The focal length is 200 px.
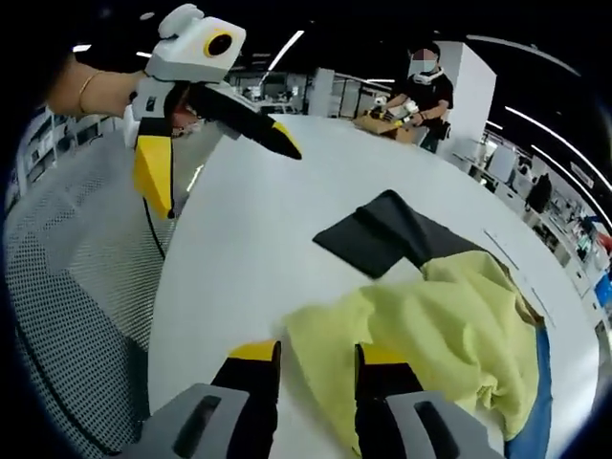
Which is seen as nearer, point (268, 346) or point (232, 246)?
point (268, 346)

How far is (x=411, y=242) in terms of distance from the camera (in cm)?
23.7

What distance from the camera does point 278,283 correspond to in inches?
6.94

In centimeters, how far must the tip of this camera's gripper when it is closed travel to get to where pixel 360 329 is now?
2.7

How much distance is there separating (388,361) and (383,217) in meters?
0.219

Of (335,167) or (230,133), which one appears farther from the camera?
(335,167)

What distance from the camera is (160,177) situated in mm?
73

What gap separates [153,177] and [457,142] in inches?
121.88

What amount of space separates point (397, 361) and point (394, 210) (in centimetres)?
25.2

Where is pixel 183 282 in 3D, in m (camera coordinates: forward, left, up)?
(0.164, 0.126, -0.033)

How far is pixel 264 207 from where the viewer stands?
0.268 metres

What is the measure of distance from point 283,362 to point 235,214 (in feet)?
0.636

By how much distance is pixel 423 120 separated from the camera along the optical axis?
0.999m

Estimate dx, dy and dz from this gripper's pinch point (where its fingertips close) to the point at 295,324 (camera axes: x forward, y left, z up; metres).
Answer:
(0.007, 0.024, 0.002)

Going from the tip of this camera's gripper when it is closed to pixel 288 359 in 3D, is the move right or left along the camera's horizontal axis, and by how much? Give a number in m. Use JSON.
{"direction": "left", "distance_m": 0.029}

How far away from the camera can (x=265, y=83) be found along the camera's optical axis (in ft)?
13.463

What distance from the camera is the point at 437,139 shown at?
118.6cm

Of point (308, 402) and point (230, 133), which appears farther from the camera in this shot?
point (230, 133)

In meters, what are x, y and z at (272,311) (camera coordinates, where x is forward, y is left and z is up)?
(0.155, 0.033, -0.051)

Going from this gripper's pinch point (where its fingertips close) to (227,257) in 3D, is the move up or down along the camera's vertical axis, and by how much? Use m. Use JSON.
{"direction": "up", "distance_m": 0.045}

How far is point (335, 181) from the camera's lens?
0.361 metres

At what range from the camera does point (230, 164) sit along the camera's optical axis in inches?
15.18

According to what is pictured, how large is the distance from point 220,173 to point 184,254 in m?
0.228

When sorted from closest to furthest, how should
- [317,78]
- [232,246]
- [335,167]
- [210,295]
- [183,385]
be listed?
[183,385] → [210,295] → [232,246] → [335,167] → [317,78]

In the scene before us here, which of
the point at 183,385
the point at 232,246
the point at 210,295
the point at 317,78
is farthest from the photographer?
the point at 317,78

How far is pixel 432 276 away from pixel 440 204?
26.7 cm

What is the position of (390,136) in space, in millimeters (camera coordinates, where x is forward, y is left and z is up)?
(1000, -450, 655)
